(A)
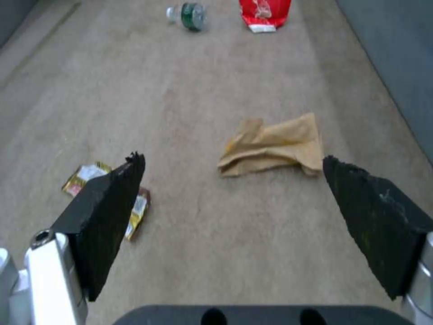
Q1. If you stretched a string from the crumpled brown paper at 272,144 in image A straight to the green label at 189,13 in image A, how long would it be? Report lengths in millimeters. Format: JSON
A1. {"value_mm": 492}

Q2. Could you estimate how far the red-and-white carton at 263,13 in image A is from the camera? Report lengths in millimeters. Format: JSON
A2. {"value_mm": 667}

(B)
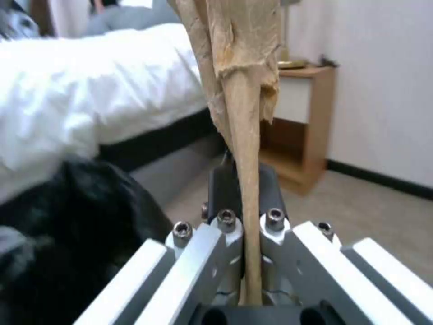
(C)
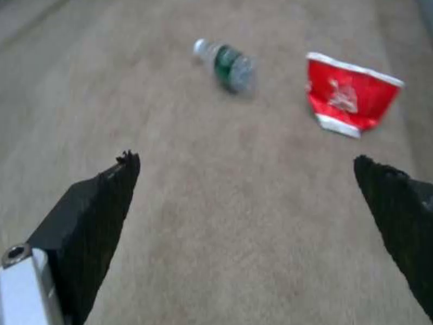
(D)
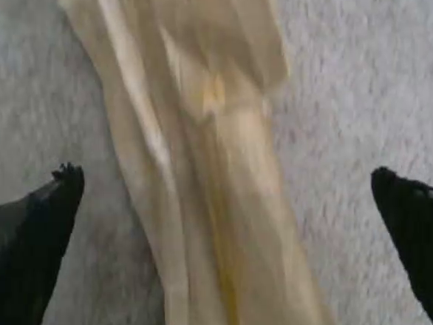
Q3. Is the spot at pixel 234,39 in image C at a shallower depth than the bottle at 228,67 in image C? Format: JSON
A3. {"value": false}

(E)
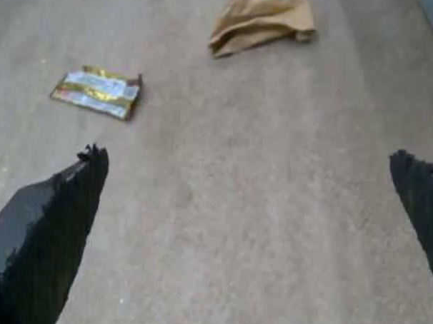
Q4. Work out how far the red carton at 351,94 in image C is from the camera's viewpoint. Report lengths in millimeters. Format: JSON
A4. {"value_mm": 474}

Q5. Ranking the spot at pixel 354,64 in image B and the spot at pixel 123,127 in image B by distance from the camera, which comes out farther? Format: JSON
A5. {"value": "spot at pixel 354,64 in image B"}

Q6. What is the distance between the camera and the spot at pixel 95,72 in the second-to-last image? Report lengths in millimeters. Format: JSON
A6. {"value_mm": 131}

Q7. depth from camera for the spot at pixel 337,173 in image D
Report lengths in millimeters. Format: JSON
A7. {"value_mm": 175}

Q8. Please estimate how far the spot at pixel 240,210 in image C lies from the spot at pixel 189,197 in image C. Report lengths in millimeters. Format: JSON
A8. {"value_mm": 83}

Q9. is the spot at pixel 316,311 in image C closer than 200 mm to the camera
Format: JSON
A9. {"value": false}

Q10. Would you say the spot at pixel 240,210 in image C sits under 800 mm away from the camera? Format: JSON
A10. {"value": true}

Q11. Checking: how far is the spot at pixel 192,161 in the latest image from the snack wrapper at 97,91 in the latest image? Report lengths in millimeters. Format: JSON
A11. {"value_mm": 243}

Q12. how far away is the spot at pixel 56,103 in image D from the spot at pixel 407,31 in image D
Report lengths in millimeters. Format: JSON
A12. {"value_mm": 183}

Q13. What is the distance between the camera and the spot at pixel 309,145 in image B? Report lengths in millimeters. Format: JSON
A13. {"value_mm": 1106}

